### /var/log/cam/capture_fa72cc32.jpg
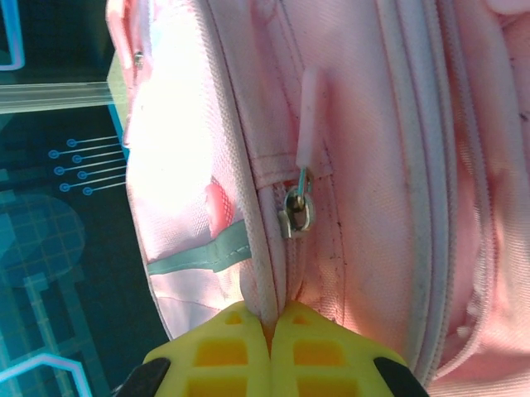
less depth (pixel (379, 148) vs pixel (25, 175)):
Pixel (379, 148)
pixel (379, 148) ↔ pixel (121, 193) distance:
28.9 in
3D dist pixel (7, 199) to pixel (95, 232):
6.5 in
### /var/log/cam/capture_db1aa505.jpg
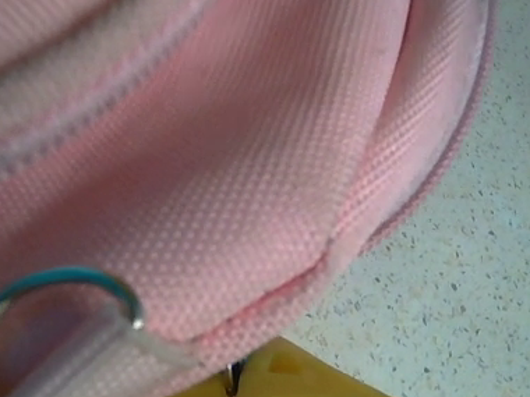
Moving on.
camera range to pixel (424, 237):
10.2 in
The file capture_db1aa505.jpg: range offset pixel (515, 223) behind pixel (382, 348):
3.4 in
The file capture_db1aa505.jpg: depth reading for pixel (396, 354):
8.7 in
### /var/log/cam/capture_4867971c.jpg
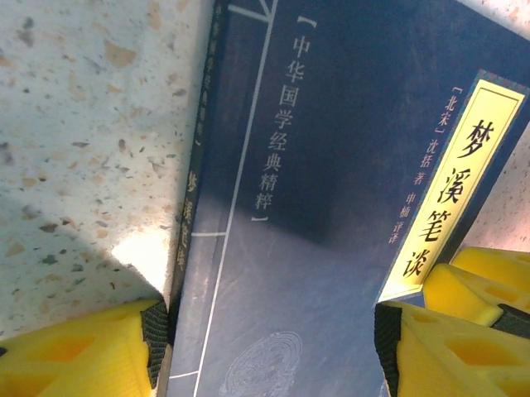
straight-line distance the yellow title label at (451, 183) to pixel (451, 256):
1.8 in
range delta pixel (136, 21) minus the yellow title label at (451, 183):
-2.4 in
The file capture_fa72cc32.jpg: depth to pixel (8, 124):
25.1 in
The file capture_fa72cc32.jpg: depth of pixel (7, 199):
24.3 in
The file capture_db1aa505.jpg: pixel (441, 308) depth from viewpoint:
9.7 in
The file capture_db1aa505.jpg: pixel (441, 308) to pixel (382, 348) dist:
1.7 in
